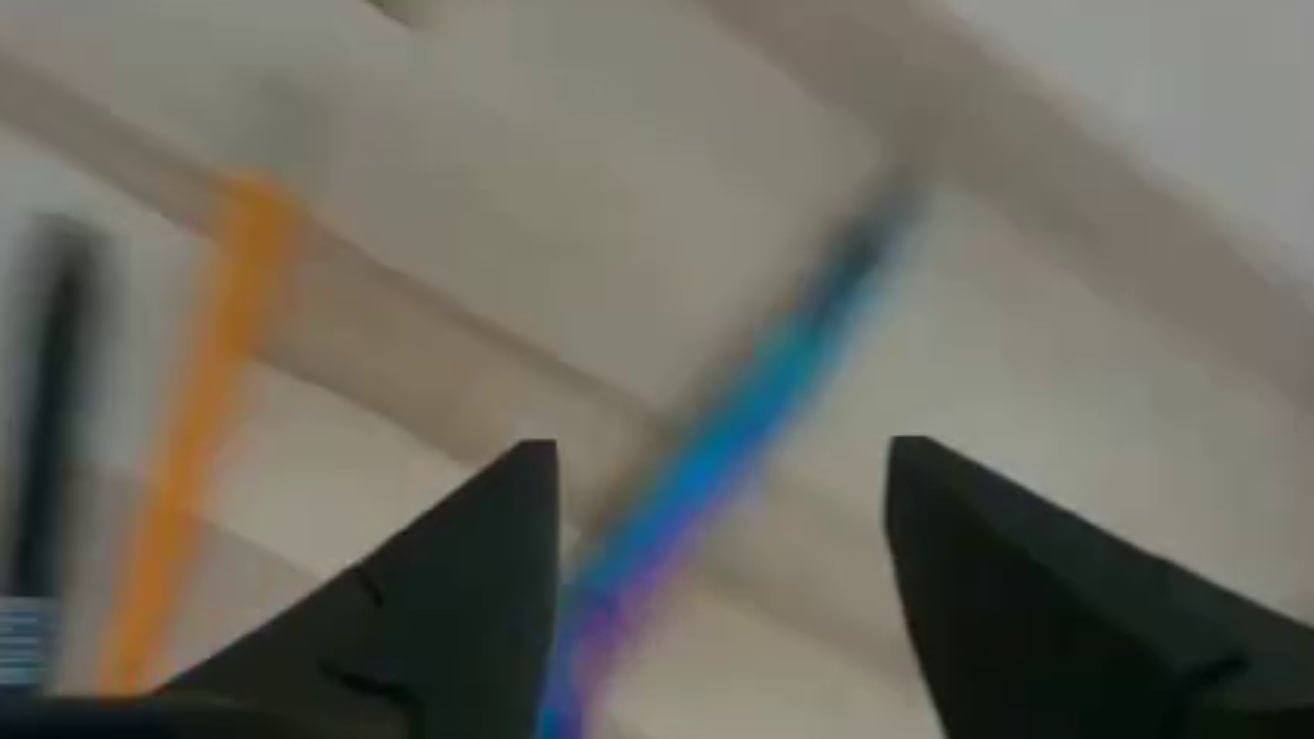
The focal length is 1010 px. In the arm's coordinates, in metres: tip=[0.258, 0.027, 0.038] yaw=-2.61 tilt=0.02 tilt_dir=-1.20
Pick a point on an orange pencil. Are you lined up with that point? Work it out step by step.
Orange pencil: pixel (199, 437)
Where the gripper would land: (719, 332)
Offset right in the picture ≈ -0.083 m
Offset up in the picture ≈ -0.016 m
Picture right, in the arm's axes = (cos(yaw), sin(yaw)) = (cos(-2.61), sin(-2.61)) = (-0.862, -0.507)
Picture up, in the arm's axes = (-sin(yaw), cos(yaw)) = (0.507, -0.862)
Move = offset right × picture right + offset up × picture up = -0.083 × (-0.862, -0.507) + (-0.016) × (0.507, -0.862) = (0.063, 0.056) m
Target = tip + move = (0.258, 0.027) + (0.063, 0.056) = (0.321, 0.083) m
Distance to move = √(0.063² + 0.056²) = 0.084 m
Lined up (within 0.02 m)? 0.084 ≥ 0.02, so no
